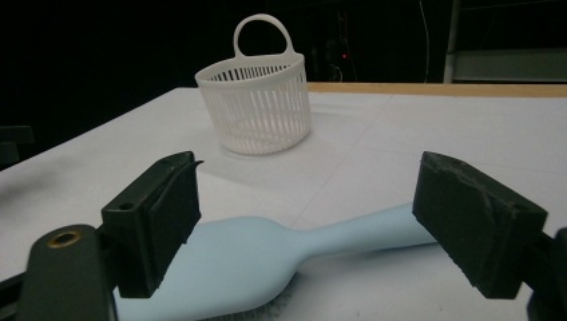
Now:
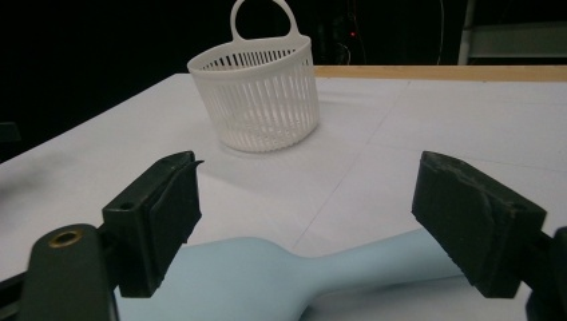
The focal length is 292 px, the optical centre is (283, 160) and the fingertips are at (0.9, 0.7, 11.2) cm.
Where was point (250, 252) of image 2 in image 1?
[252, 226]
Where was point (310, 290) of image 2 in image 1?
[303, 253]
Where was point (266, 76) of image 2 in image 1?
[265, 88]
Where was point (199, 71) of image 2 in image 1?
[207, 81]
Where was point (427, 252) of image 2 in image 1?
[403, 223]
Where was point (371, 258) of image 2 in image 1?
[355, 228]
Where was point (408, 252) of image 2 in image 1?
[387, 223]
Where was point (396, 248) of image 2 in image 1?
[376, 220]
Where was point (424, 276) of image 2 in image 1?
[402, 243]
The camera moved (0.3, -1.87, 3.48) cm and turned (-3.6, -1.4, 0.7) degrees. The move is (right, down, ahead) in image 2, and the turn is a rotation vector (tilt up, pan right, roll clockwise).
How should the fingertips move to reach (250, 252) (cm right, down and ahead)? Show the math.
Match in image 1: (252, 226)
Lens distortion: small
Without the rotation = (252, 226) rotated by (3.6, 1.4, -0.7) degrees = (260, 207)
Shift in y = 207 - 252 = -45 px
Pixels from centre = 207 - 160 = 47 px
Depth = (focal length × move down - pixels from centre × move ahead) / shift = (292 × (-1.87) - 47 × 3.48) / (-45) = (-546.04 - 163.56) / (-45) = -709.6 / (-45) = 15.8 cm
Right of the camera = (x - centre x) × depth / focal length = (250 - 283) × 15.8 / 292 = -1.8 cm
Down from the camera = (y - centre y) × depth / focal length = (252 - 160) × 15.8 / 292 = 5.0 cm
From the fingertips = (right, down, depth) - fingertips = (-1.8, 5.0, 15.8) - (0.9, 0.7, 11.2) = (-2.7, 4.3, 4.6) cm
Is that point where the fingertips would close? no
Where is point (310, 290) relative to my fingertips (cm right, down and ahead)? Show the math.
Match in image 1: (303, 253)
Lens distortion: small
Without the rotation = (303, 253) rotated by (3.6, 1.4, -0.7) degrees = (311, 233)
Shift in y = 233 - 290 = -57 px
Pixels from centre = 233 - 160 = 73 px
Depth = (focal length × move down - pixels from centre × move ahead) / shift = (292 × (-1.87) - 73 × 3.48) / (-57) = (-546.04 - 254.04) / (-57) = -800.08 / (-57) = 14.0 cm
Right of the camera = (x - centre x) × depth / focal length = (310 - 283) × 14.0 / 292 = 1.3 cm
Down from the camera = (y - centre y) × depth / focal length = (290 - 160) × 14.0 / 292 = 6.2 cm
From the fingertips = (right, down, depth) - fingertips = (1.3, 6.2, 14.0) - (0.9, 0.7, 11.2) = (0.4, 5.5, 2.8) cm
Is that point where the fingertips would close? no
